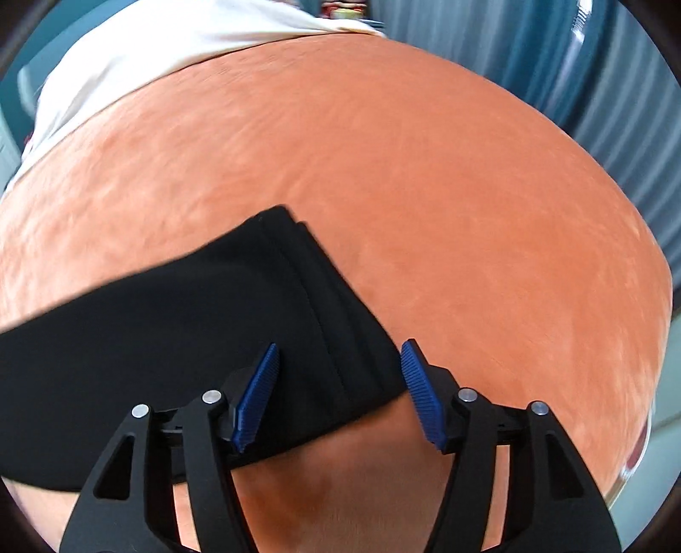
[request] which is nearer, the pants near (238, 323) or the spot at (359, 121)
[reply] The pants near (238, 323)
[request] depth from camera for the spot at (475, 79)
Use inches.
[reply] About 17.7 in
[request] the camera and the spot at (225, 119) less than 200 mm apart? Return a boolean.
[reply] False
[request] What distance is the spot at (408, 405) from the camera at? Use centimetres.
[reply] About 12.7 cm
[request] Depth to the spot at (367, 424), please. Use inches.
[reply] About 4.8 in
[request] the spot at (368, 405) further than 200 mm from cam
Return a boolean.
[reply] False
